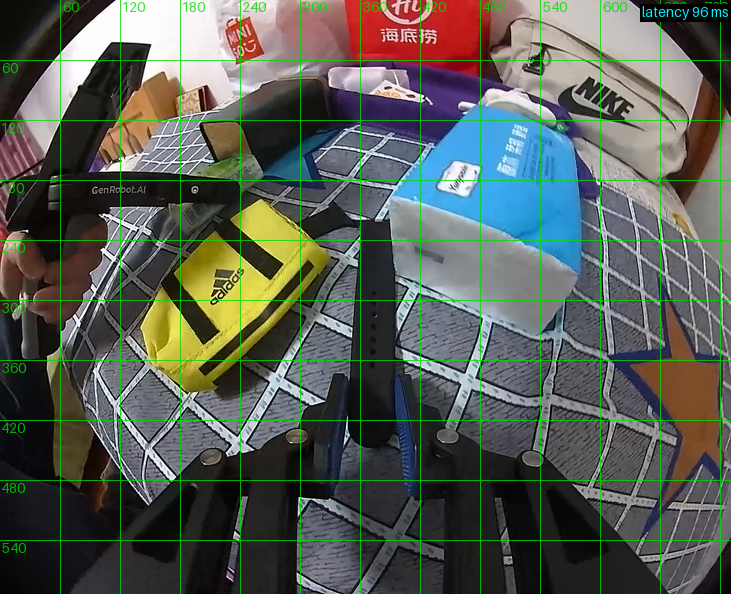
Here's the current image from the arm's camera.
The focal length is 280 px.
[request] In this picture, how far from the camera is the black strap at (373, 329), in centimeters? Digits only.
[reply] 13.6
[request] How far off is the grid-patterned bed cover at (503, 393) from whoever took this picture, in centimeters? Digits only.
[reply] 11.8
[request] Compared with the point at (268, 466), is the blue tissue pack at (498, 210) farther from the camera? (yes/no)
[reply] Yes.
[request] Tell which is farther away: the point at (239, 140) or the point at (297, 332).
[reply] point at (239, 140)
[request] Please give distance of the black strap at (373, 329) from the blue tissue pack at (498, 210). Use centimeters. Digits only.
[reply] 7.9
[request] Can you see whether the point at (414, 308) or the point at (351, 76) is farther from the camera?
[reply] point at (351, 76)
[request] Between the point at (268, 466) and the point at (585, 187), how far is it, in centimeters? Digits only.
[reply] 29.7
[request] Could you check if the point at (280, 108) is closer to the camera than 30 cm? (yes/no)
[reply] Yes.
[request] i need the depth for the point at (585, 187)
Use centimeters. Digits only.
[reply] 18.4
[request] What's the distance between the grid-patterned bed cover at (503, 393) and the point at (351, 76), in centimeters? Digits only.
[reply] 40.1
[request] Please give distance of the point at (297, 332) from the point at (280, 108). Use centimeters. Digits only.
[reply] 21.1
